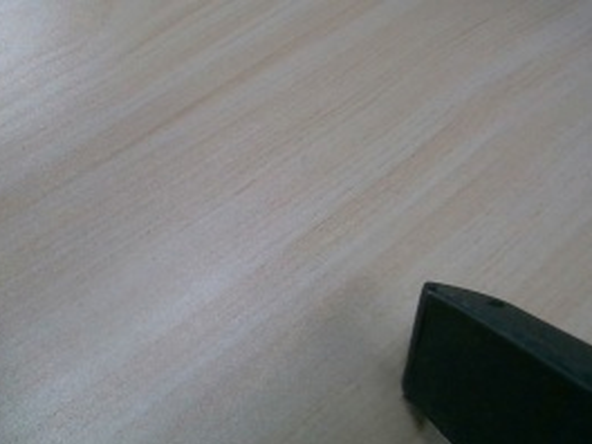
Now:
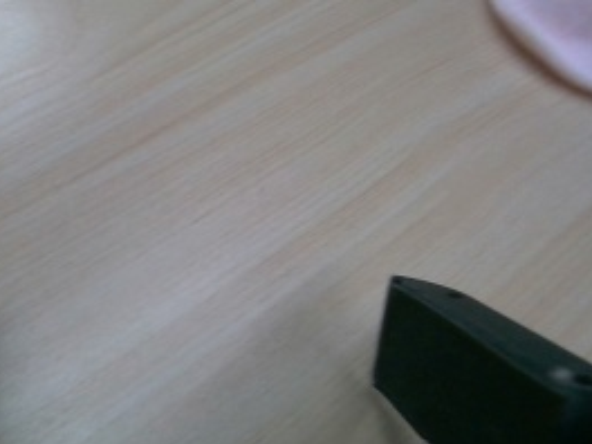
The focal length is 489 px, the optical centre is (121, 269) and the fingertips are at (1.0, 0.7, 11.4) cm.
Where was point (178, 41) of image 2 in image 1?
[207, 14]
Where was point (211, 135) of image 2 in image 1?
[244, 109]
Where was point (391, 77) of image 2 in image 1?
[431, 38]
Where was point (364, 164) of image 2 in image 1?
[406, 130]
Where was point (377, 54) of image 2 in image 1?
[416, 16]
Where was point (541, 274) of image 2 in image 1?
out of view
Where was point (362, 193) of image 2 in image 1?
[404, 161]
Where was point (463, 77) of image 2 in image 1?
[509, 33]
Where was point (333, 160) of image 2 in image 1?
[372, 128]
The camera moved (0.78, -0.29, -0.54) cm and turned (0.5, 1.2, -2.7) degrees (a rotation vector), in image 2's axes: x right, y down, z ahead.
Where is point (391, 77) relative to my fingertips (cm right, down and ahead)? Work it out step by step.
Match in image 1: (431, 38)
Lens distortion: small
With the camera's turn undone = (431, 38) rotated by (-0.5, -1.2, 2.7) degrees = (426, 61)
Disparity in x = 426 - 391 = 35 px
Pixels from centre = 426 - 121 = 305 px
Depth = (focal length * move right - pixels from centre * move ahead) / disparity = (489 * 0.78 - 305 * (-0.54)) / 35 = (381.42 - (-164.7)) / 35 = 546.12 / 35 = 15.6 cm
Right of the camera = (x - centre x) * depth / focal length = (391 - 121) * 15.6 / 489 = 8.6 cm
Down from the camera = (y - centre y) * depth / focal length = (77 - 269) * 15.6 / 489 = -6.1 cm
Offset = (right, down, depth) - fingertips = (8.6, -6.1, 15.6) - (1.0, 0.7, 11.4) = (7.6, -6.8, 4.2) cm
Would the fingertips close on that exact spot? no
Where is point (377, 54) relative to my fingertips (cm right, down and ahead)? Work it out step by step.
Match in image 1: (416, 16)
Lens distortion: small
With the camera's turn undone = (416, 16) rotated by (-0.5, -1.2, 2.7) degrees = (412, 38)
Disparity in x = 412 - 377 = 35 px
Pixels from centre = 412 - 121 = 291 px
Depth = (focal length * move right - pixels from centre * move ahead) / disparity = (489 * 0.78 - 291 * (-0.54)) / 35 = (381.42 - (-157.14)) / 35 = 538.56 / 35 = 15.4 cm
Right of the camera = (x - centre x) * depth / focal length = (377 - 121) * 15.4 / 489 = 8.1 cm
Down from the camera = (y - centre y) * depth / focal length = (54 - 269) * 15.4 / 489 = -6.8 cm
Offset = (right, down, depth) - fingertips = (8.1, -6.8, 15.4) - (1.0, 0.7, 11.4) = (7.1, -7.5, 4.0) cm
Would the fingertips close on that exact spot? no
